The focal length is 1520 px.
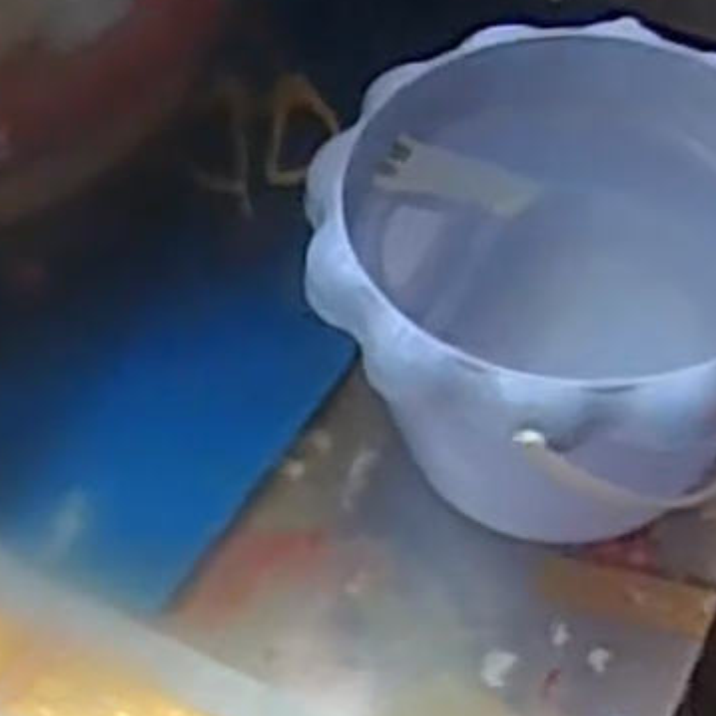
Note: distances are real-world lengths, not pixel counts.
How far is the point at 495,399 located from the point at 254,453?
0.433 ft

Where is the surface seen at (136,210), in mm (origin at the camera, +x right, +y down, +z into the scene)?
(-79, -52, 558)

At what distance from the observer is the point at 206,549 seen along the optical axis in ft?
1.680

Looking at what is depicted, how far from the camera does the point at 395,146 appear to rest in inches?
19.75

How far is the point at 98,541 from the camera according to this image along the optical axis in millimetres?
507

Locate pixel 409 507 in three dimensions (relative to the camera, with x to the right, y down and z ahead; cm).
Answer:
(1.8, 5.1, 51.6)

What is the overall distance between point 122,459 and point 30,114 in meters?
0.131

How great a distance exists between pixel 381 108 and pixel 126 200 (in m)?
0.117

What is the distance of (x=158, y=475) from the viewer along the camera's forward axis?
1.700ft

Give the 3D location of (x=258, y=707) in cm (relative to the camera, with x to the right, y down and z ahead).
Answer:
(-3.2, 11.1, 47.6)

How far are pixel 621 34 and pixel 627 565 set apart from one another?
172mm

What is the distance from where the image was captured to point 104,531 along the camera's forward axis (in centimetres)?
50.8

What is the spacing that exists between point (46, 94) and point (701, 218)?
20.6 centimetres

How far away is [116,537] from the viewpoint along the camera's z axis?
508mm

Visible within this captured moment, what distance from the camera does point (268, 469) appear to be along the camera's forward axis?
1.723 ft

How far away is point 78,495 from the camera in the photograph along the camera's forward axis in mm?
513

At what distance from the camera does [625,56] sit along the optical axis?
0.506 m
